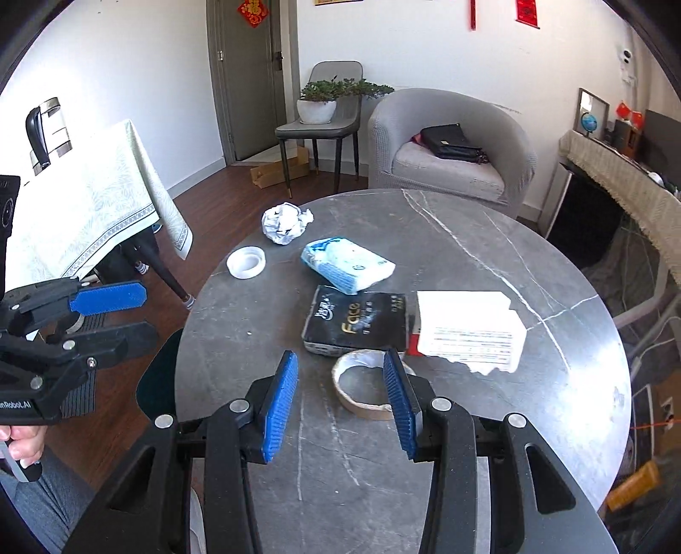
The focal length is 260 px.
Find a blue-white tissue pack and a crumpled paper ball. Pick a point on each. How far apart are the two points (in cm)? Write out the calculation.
Blue-white tissue pack: at (347, 264), depth ≈ 21.6 cm
Crumpled paper ball: at (286, 223), depth ≈ 26.7 cm
Gap across the image ≈ 8.0 cm
Depth gap = 26.7 - 21.6 = 5.1 cm
Total distance = sqrt(gap across the image^2 + depth gap^2) = sqrt(8.0^2 + 5.1^2) = 9.5 cm
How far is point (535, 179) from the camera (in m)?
1.173
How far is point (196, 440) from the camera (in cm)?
6.1
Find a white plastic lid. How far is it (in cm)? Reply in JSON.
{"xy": [246, 262], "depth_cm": 26.5}
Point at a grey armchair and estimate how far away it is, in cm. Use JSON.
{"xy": [447, 172], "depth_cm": 90.4}
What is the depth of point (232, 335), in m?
0.203
